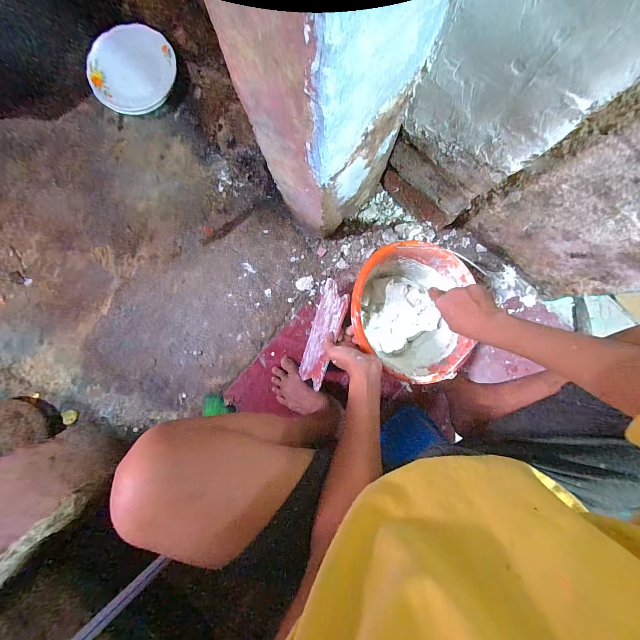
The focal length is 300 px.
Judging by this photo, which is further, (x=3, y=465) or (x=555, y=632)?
(x=3, y=465)

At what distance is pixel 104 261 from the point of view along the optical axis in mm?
732

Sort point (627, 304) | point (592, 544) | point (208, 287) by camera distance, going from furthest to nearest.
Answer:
point (627, 304)
point (208, 287)
point (592, 544)

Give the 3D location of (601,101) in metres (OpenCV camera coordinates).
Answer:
(0.253, -0.196, 0.266)

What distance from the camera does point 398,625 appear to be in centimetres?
18.2

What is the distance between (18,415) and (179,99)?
0.84 m

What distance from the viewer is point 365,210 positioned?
68.5cm

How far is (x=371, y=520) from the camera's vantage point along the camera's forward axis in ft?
0.93

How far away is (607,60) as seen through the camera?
0.24 meters

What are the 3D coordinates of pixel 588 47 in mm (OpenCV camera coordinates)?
(220, -224, 244)

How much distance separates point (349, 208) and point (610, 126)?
43.7cm

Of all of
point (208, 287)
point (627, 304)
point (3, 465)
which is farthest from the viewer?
point (627, 304)

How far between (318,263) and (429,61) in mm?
410

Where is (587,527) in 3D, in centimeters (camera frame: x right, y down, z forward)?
(18.8, 14.5, 20.8)

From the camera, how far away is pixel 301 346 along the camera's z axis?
69.1 cm

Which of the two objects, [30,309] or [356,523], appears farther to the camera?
[30,309]

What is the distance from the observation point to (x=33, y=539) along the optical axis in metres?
0.45

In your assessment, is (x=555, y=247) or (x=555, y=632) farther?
(x=555, y=247)

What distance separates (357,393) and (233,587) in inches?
22.01

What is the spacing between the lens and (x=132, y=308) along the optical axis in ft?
2.36

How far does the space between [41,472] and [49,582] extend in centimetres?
24.7

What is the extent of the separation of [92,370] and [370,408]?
69.3 cm

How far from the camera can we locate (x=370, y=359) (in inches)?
18.35
